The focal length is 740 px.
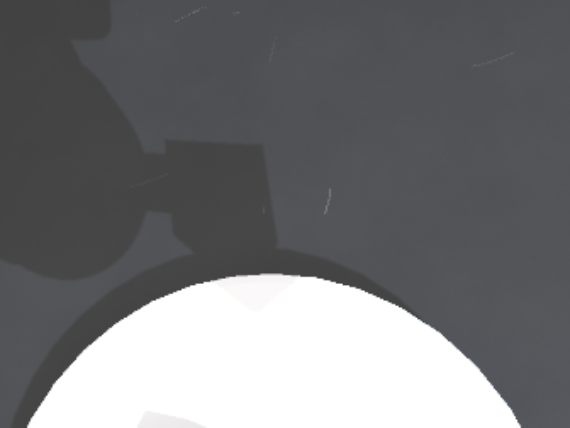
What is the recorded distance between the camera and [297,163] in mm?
307

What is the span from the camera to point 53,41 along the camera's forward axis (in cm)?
36.1

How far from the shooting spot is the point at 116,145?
0.324 metres

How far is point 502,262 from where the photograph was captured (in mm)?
275

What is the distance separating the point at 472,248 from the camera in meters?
0.279

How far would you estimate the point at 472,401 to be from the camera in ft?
0.763

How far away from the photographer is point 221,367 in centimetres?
26.0

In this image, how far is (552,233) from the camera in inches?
10.96
